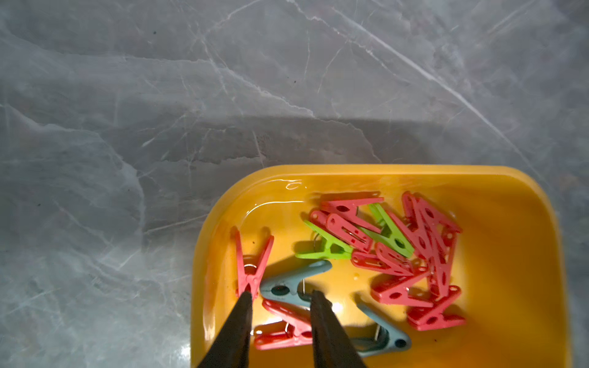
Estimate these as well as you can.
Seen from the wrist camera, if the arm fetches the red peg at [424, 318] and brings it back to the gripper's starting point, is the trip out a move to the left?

No

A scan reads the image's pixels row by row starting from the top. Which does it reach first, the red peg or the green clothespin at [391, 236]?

The green clothespin

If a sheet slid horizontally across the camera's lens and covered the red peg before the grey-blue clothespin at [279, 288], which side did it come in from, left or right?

Right

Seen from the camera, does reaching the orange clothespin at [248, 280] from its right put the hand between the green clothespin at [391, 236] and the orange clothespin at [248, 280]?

Yes

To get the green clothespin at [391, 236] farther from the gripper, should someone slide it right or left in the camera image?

Right

